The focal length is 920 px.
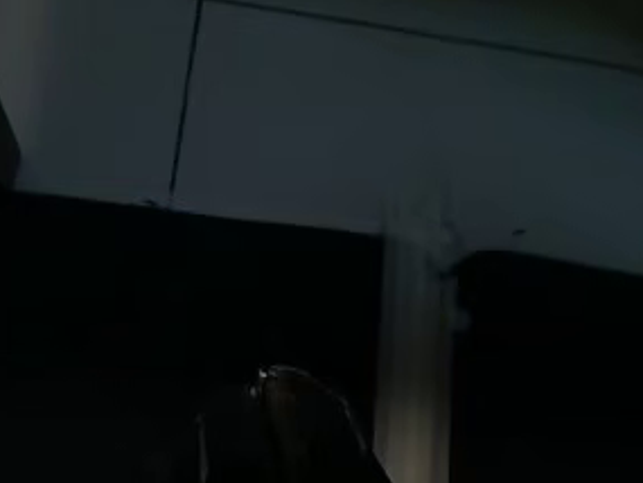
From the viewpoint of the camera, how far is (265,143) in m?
0.71

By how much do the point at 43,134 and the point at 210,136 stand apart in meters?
0.13

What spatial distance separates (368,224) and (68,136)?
0.24 metres

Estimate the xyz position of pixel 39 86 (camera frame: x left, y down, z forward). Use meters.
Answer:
(0.218, -0.121, 0.691)

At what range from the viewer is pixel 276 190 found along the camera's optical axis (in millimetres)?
705

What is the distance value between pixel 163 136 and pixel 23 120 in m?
0.11

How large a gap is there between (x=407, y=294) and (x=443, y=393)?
0.08 meters

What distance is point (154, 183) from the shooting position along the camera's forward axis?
2.258 feet

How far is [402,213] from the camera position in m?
0.72

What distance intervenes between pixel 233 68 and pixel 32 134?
0.547 feet

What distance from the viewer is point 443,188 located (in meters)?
0.73

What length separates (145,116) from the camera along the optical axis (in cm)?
70.3

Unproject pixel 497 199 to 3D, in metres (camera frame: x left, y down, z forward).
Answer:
(-0.135, -0.033, 0.739)

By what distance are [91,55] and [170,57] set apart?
6.2 centimetres

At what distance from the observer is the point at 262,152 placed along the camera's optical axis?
2.336 ft

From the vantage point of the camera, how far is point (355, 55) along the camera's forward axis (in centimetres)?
75.3

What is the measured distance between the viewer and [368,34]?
763 mm

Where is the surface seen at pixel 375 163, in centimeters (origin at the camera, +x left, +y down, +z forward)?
(-4.0, -6.1, 72.6)
